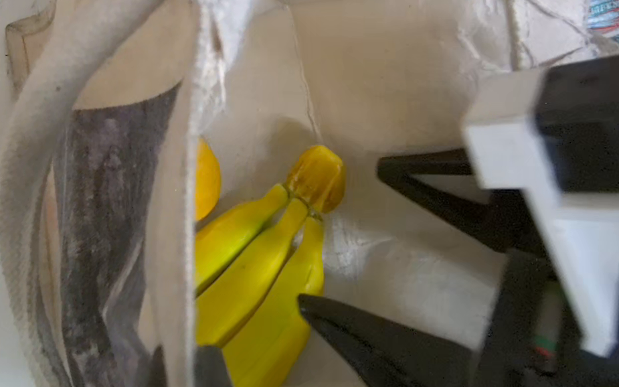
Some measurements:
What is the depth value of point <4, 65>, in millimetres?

279 mm

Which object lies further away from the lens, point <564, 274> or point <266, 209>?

point <266, 209>

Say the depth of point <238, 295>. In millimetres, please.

293 mm

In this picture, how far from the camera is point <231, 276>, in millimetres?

296 mm

